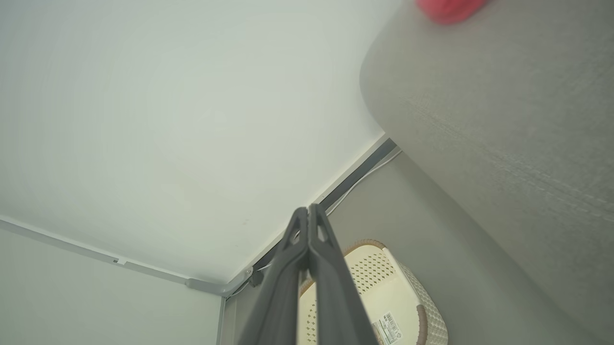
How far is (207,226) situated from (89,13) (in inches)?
25.75

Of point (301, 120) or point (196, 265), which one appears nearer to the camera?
point (301, 120)

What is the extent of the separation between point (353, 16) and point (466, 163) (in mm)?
508

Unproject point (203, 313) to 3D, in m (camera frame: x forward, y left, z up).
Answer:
(0.944, 0.421, -0.499)

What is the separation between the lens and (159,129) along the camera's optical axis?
623 mm

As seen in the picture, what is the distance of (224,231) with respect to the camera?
2.933 ft

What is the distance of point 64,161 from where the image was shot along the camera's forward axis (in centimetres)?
62.1

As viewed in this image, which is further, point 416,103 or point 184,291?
point 184,291

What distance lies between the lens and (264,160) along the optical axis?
2.429 ft

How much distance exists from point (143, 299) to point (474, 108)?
3.505 feet

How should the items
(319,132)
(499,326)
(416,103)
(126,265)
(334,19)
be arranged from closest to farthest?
(416,103) < (499,326) < (334,19) < (319,132) < (126,265)

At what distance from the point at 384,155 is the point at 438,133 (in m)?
0.567

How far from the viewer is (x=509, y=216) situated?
0.189 meters

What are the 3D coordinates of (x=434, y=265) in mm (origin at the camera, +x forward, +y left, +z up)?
(512, -281, -166)

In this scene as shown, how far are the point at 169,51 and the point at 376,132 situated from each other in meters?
0.596

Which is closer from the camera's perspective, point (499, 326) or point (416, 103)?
point (416, 103)

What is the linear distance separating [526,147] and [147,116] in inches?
28.91

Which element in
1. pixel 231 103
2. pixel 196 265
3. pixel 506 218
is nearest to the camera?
pixel 506 218

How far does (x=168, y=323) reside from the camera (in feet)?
2.717

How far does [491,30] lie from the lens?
0.686ft

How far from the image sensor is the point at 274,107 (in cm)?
64.5

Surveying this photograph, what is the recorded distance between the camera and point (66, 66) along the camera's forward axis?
496 millimetres

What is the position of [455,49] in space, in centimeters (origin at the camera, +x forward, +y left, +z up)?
(24.3, -15.8, 15.0)
